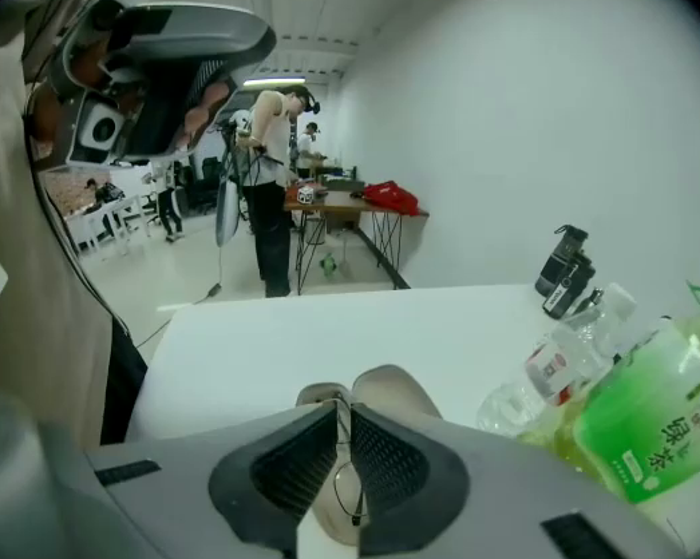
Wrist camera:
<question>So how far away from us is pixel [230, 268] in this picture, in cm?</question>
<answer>~184.1 cm</answer>
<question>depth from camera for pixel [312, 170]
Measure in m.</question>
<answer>~3.540 m</answer>
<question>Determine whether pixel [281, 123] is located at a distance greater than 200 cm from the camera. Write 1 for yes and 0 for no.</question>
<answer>0</answer>
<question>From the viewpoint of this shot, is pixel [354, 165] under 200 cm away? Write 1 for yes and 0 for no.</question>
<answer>0</answer>
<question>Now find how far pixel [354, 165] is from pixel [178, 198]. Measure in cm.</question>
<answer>~304.6 cm</answer>
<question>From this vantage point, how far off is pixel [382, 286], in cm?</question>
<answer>~188.6 cm</answer>
